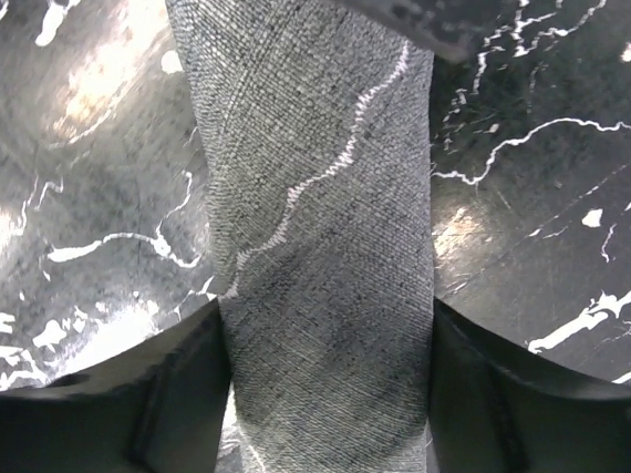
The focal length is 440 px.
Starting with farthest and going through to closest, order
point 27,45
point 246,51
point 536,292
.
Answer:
point 536,292 > point 27,45 > point 246,51

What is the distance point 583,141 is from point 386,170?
0.228 feet

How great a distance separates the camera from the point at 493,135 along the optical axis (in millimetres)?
126

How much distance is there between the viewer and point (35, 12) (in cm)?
11.7

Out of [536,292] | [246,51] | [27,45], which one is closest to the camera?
[246,51]

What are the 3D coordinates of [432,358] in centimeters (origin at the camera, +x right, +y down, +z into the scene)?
(3.0, 3.1, 11.0)

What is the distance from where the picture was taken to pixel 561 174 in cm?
13.0

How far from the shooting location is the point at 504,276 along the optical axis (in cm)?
14.5

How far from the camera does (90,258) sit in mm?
148

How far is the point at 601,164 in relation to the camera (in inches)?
5.06

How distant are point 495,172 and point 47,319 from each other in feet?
0.536

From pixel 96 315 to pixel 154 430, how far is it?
102mm

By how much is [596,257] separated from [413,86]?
0.093 m

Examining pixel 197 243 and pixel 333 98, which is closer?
pixel 333 98

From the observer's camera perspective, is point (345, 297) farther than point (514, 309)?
No

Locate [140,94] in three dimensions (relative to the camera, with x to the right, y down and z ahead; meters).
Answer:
(-0.050, -0.040, 0.125)

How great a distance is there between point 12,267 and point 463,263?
154 millimetres

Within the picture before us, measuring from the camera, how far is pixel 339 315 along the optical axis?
4.23 inches

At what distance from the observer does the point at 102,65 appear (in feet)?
0.401

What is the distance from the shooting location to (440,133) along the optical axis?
127 millimetres

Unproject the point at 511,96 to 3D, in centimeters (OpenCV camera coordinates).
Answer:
(5.6, -4.0, 12.2)

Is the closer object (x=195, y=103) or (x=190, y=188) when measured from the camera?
(x=195, y=103)

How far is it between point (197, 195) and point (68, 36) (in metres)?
0.055
